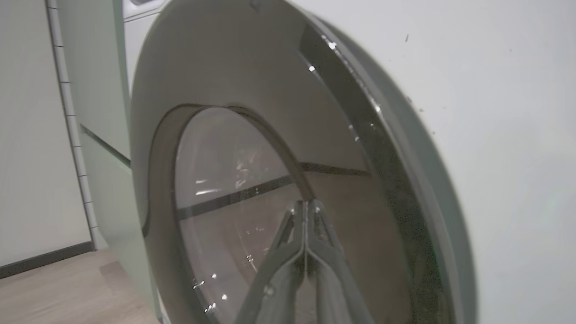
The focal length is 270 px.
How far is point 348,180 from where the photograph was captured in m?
0.146

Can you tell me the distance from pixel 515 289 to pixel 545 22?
12.3cm

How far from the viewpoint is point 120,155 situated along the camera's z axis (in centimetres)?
53.3

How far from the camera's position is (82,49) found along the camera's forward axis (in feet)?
1.900

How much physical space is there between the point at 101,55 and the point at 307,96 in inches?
18.97

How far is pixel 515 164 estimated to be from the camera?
4.36 inches

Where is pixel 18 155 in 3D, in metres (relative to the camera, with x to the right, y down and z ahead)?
(-0.831, -0.020, 0.842)

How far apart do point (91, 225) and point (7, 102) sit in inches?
17.13

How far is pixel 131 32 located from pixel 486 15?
40.3 centimetres

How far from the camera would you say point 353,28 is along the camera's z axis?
0.532 ft

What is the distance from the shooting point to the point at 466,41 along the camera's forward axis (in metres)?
0.124

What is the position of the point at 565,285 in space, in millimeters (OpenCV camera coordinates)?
(123, 55, 102)

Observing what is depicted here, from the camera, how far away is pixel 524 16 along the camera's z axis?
109 millimetres

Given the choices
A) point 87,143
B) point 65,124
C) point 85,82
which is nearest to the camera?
point 85,82

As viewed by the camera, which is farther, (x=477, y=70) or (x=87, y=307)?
(x=87, y=307)

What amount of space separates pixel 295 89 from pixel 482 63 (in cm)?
9.8

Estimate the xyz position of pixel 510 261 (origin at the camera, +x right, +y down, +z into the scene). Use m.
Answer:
(0.106, 0.047, 0.116)

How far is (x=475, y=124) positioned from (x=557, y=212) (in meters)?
0.051

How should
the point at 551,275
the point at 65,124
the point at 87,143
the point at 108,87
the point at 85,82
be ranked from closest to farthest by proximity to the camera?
the point at 551,275 → the point at 108,87 → the point at 85,82 → the point at 87,143 → the point at 65,124

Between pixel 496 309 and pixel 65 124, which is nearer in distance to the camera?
pixel 496 309

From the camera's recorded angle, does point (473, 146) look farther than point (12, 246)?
No

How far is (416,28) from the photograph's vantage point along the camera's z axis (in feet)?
0.456

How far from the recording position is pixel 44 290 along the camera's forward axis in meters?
0.813
